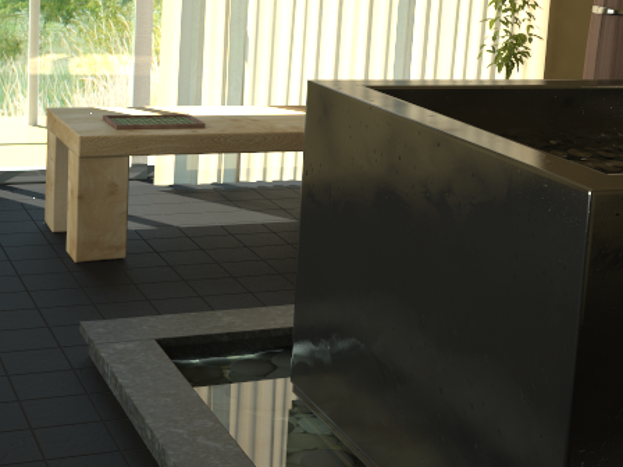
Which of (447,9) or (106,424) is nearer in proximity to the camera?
(106,424)

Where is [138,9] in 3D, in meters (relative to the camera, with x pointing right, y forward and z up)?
(-0.69, 4.83, 0.89)

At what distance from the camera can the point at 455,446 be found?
2178mm

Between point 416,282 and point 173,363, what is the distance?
802 millimetres

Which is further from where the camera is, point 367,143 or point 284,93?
point 284,93

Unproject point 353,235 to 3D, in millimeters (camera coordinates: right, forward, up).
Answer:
(86, 2520, -3)

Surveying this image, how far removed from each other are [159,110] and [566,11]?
6.87 ft

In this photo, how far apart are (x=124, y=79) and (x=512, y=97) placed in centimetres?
243

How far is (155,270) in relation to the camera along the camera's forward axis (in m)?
3.82

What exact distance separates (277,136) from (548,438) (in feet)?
7.31

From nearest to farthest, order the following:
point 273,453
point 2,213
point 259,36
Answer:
point 273,453, point 2,213, point 259,36

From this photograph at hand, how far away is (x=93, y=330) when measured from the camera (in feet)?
9.99

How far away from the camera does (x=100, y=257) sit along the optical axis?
153 inches

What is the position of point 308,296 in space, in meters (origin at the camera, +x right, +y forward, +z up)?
(-0.01, 2.76, -0.14)

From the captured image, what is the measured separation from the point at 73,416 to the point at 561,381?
50.0 inches

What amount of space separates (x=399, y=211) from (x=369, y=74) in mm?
2807

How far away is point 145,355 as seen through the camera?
2902mm

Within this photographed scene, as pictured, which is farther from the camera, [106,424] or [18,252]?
[18,252]

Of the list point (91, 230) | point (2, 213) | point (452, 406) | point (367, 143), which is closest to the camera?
point (452, 406)

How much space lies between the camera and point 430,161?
2201 millimetres

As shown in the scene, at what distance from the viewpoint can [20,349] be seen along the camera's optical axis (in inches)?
123

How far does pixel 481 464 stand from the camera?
6.88 ft

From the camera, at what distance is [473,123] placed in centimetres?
279
